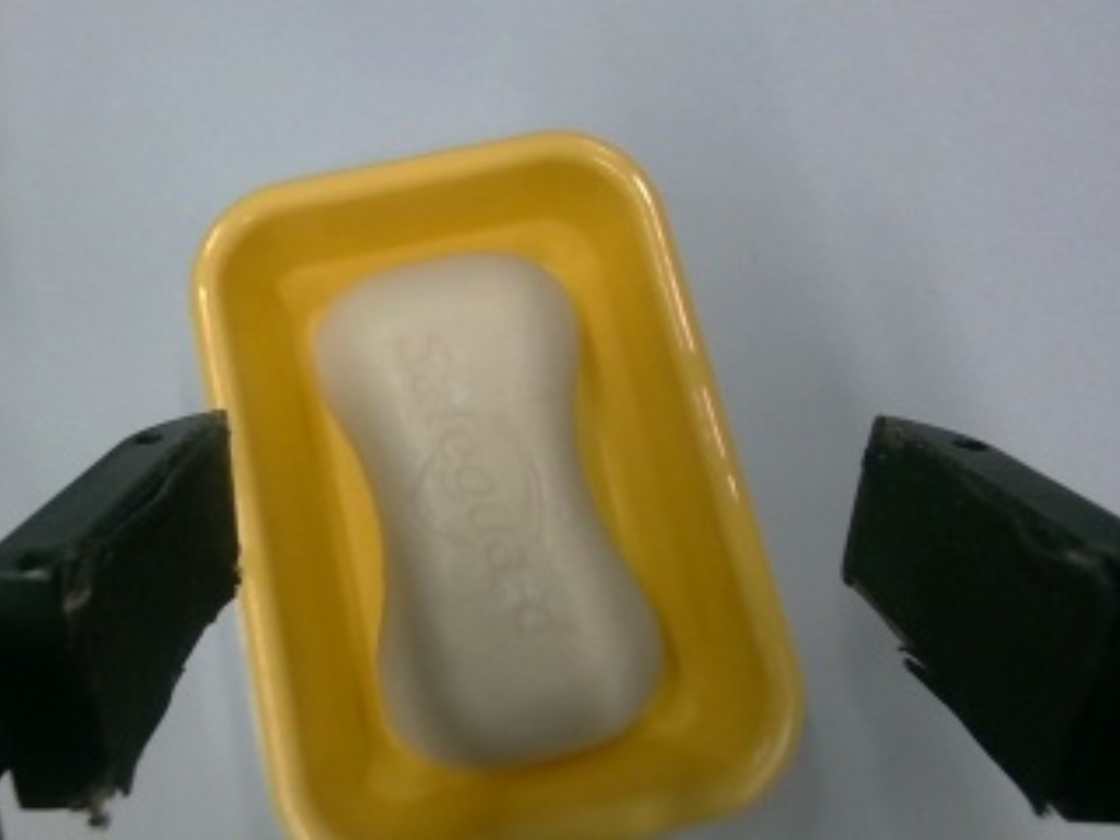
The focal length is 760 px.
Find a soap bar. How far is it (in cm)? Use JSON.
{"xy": [519, 645], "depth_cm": 12.6}
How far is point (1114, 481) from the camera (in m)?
0.177
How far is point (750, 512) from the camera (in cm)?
13.7
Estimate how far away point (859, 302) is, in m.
0.184
